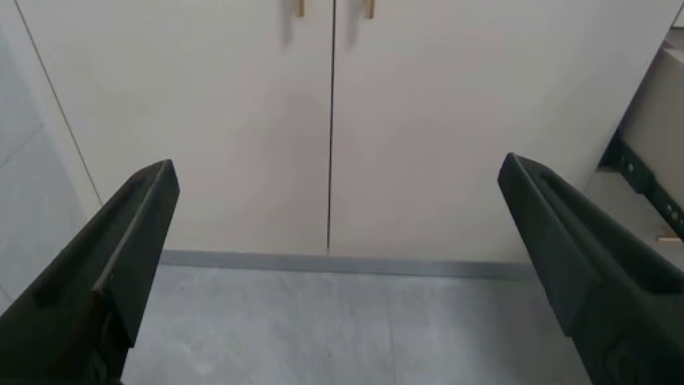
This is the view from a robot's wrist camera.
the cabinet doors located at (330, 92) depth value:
635 millimetres
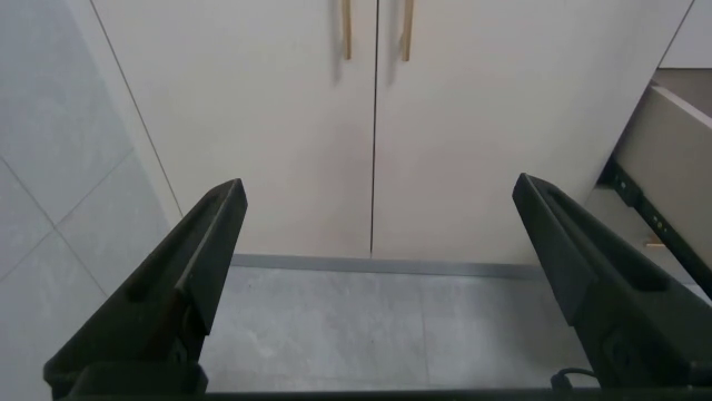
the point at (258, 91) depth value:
602 millimetres
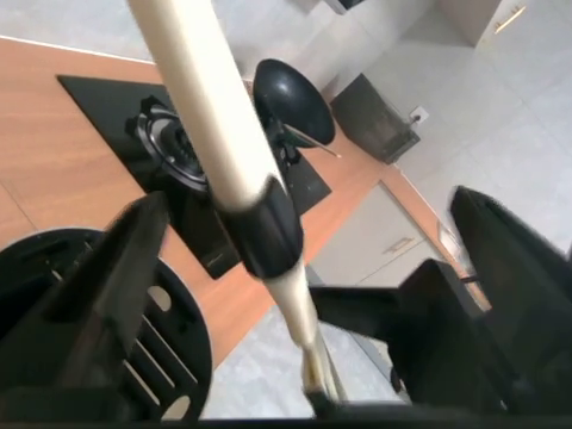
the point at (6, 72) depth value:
548 millimetres
